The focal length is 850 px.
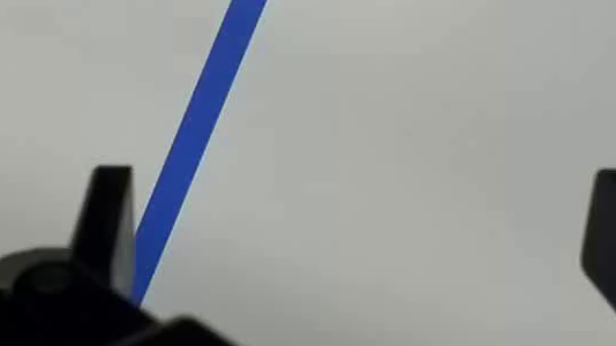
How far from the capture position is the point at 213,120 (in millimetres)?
594

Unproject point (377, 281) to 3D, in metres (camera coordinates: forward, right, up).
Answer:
(0.644, 0.049, -0.079)

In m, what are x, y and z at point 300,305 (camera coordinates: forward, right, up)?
(0.637, -0.007, -0.097)

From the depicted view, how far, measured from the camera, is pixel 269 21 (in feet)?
1.92

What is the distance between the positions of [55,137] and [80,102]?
0.03 metres

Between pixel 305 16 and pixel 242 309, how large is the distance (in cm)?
21.8

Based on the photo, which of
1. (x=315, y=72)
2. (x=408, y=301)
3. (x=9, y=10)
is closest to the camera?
(x=9, y=10)

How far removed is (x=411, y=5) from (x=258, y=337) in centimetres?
26.5

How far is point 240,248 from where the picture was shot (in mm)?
620

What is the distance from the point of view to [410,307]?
653 mm

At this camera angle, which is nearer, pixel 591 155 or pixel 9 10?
pixel 9 10

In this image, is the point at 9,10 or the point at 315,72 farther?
the point at 315,72

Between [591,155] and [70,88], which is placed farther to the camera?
[591,155]

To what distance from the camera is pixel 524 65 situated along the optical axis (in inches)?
24.69

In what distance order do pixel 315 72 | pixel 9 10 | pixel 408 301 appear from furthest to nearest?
pixel 408 301
pixel 315 72
pixel 9 10

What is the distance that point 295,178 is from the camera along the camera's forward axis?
61.5 centimetres

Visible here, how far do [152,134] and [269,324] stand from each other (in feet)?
0.55

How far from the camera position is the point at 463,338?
26.24 inches

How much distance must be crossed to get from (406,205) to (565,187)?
119 mm

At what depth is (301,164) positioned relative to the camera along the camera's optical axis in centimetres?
61.4

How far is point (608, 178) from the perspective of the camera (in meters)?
0.16

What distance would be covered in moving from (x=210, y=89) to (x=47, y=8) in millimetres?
126

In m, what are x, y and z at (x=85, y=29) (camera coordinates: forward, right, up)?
(0.562, -0.152, 0.098)
